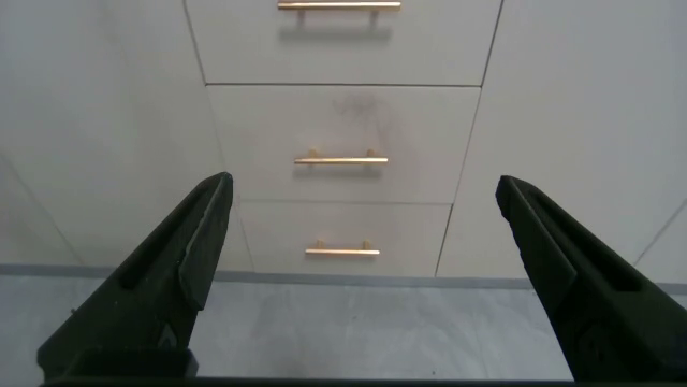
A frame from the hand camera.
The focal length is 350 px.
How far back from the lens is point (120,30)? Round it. 0.46 meters
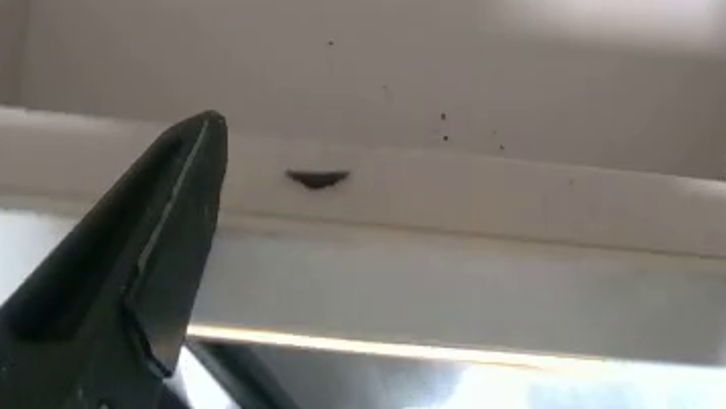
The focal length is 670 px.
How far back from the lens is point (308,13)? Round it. 0.28 meters
